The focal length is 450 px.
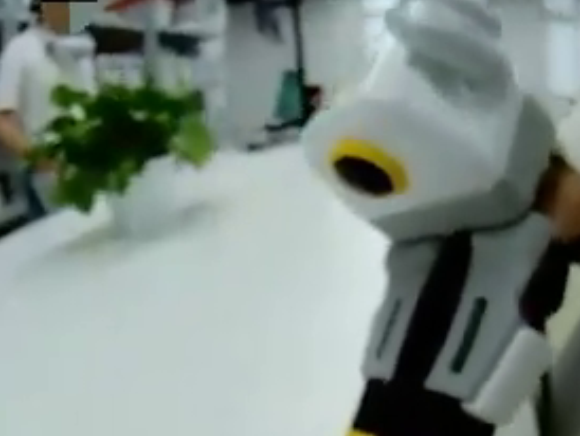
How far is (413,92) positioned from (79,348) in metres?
0.416

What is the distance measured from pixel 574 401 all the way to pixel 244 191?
905 millimetres

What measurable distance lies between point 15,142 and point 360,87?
4.829 feet

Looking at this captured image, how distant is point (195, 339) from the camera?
40.0 cm

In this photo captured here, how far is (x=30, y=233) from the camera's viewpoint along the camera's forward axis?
1.049m

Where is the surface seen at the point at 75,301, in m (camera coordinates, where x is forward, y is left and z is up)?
(0.540, 0.287, -0.098)

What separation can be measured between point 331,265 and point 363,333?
0.168 metres

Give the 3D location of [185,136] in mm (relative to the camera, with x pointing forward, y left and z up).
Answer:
(776, 187, 146)

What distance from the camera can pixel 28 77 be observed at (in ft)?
4.239

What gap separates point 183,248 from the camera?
0.682m

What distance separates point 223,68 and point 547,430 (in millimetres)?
4941

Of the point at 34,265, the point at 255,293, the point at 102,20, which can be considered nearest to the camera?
the point at 255,293

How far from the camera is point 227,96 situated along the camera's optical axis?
504.9cm

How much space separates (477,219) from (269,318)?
0.997ft

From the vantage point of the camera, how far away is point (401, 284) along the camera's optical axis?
182 millimetres

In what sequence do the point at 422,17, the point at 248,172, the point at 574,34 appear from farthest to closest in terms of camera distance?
1. the point at 574,34
2. the point at 248,172
3. the point at 422,17

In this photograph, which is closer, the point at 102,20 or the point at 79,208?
the point at 79,208

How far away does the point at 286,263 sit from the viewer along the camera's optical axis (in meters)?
0.555

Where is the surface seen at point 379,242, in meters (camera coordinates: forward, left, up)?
(0.586, -0.119, -0.032)

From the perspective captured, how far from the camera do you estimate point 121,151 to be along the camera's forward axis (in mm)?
745

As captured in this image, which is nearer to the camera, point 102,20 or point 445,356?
point 445,356

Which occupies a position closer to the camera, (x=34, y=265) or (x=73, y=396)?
(x=73, y=396)

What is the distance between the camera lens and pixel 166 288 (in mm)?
534
